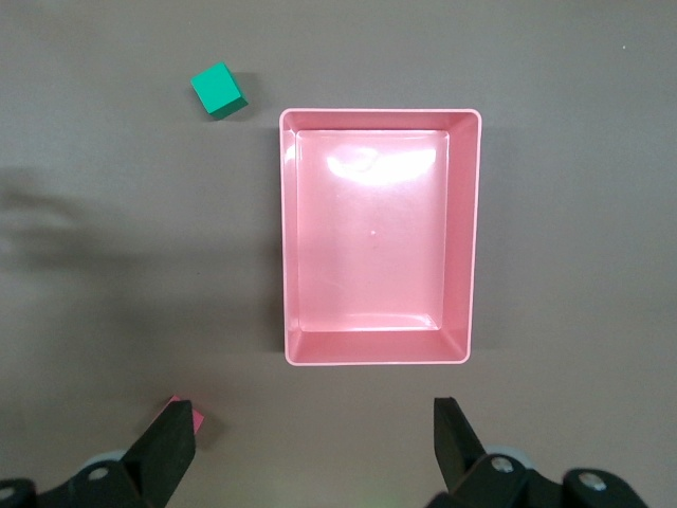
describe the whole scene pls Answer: The camera looks down on a plain grey surface with an empty pink bin near the middle and a green block to its upper left. Two black gripper fingers come in from the bottom edge, and the left one partly covers a small pinkish-red object. Dark, blurry shadows fall across the left side.
How far apart are the fingertips and the pink bin near <288, 232> (inches)? Answer: 15.2
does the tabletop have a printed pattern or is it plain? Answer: It's plain grey with no printed pattern, just some shadows and soft reflections.
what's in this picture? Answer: A pink rectangular bin and a green block on a grey surface, with a pinkish-red object partly hidden behind a black gripper finger.
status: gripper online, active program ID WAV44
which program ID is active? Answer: WAV44
